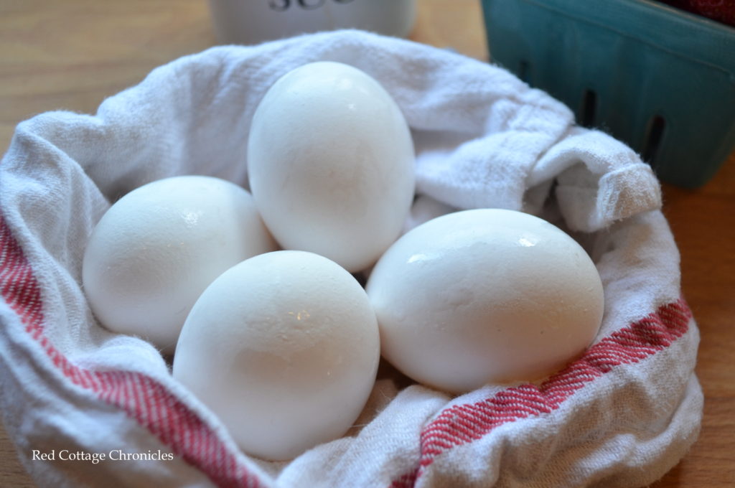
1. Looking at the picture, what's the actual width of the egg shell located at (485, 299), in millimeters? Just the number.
41
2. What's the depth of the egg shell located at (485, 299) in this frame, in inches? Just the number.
9.4
